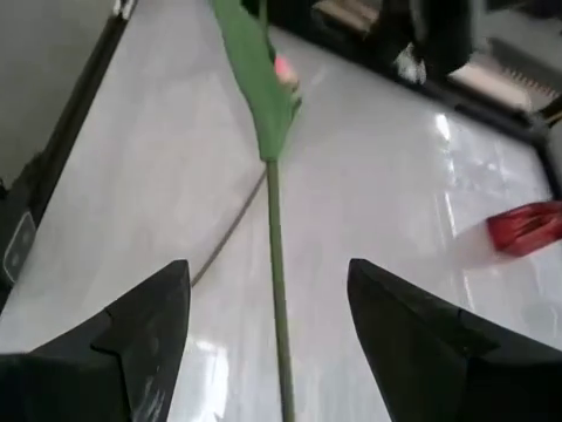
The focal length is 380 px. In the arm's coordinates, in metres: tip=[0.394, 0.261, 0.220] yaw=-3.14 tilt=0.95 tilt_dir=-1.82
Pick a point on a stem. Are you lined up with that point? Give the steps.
Stem: pixel (278, 281)
Spot straight below the gripper: (150, 380)
Offset right in the picture ≈ 0.107 m
Offset up in the picture ≈ 0.091 m
Picture right, in the arm's axes = (cos(yaw), sin(yaw)) = (cos(-3.14), sin(-3.14)) = (-1.000, -0.002)
Picture up, in the arm's axes = (-sin(yaw), cos(yaw)) = (0.002, -1.000)
Move = offset right · picture right + offset up · picture up = 0.107 · (-1.000, -0.002) + 0.091 · (0.002, -1.000) = (-0.107, -0.091) m
Target = tip + move = (0.394, 0.261) + (-0.107, -0.091) = (0.287, 0.170) m
Length of the move = √((-0.107)² + (-0.091)²) = 0.140 m
Lined up (within 0.02 m)? 0.140 ≥ 0.02, so no
